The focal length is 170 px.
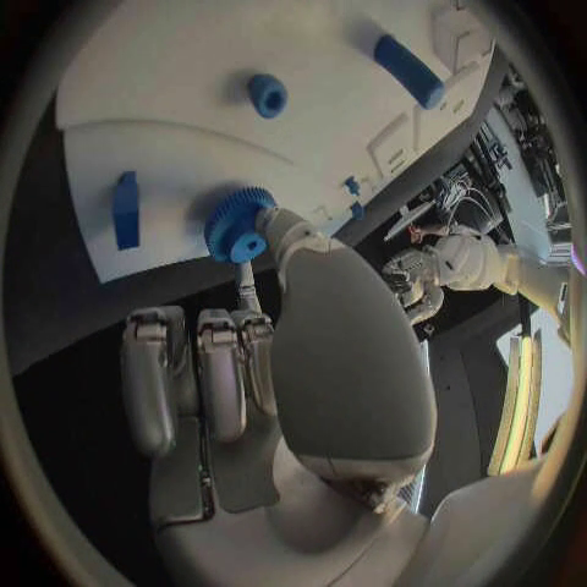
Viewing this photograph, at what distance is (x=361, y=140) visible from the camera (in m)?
0.126

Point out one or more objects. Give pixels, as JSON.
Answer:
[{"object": "gear", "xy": [239, 223]}]

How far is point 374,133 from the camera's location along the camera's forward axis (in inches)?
4.88

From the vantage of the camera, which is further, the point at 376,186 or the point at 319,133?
the point at 376,186

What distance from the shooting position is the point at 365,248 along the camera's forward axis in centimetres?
184.3

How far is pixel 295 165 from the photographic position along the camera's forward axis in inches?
4.94

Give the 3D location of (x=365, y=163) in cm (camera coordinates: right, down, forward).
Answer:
(9.3, -12.8, 16.7)

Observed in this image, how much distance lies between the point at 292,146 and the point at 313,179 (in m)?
0.060

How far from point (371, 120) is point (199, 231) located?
17.3cm

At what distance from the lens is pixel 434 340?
1.964 metres

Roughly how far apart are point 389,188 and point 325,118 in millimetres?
292

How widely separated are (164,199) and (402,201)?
2.073ft

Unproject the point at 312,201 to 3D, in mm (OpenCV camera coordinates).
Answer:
(29, -92, 193)

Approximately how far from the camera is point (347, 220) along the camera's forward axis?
0.344 metres

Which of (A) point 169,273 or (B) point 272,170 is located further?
(A) point 169,273

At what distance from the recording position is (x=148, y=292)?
0.158m

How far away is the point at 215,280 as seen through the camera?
25.0 centimetres

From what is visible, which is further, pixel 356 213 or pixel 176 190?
pixel 356 213
